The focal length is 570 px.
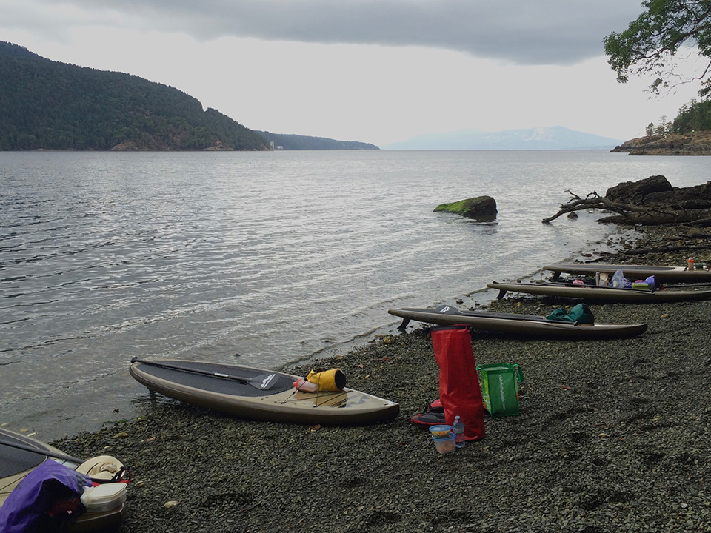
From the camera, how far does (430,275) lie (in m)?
18.6

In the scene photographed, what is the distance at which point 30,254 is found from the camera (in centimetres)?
2119

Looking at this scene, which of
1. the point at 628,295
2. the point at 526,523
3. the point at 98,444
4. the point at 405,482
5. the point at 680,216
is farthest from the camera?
the point at 680,216

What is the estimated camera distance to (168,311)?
46.3ft

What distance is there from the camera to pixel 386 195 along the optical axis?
50.9 meters

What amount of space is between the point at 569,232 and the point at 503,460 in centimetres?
2363

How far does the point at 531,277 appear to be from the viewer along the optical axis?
17.8m

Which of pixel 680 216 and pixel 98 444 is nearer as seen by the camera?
pixel 98 444

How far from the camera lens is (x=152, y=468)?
661 centimetres

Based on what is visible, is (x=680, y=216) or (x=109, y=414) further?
(x=680, y=216)

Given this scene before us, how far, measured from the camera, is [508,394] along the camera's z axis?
6.75 meters

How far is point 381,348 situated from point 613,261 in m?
10.2

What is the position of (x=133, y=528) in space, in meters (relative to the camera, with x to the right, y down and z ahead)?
(-2.02, 2.39, 5.20)

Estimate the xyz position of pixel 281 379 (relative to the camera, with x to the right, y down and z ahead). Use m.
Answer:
(-1.07, 1.65, 8.33)

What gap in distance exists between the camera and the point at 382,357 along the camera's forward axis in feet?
35.3

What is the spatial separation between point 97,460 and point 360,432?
291 cm

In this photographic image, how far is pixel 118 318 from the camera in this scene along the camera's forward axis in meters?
13.4

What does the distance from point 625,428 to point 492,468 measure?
150 cm

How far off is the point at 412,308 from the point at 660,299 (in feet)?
17.4

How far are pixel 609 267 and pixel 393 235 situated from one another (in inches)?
510

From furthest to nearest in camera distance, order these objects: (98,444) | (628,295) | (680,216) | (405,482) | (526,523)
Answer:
1. (680,216)
2. (628,295)
3. (98,444)
4. (405,482)
5. (526,523)

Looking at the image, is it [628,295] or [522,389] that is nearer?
[522,389]

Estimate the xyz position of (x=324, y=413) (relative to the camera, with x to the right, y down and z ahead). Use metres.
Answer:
(-0.40, 1.86, 7.23)
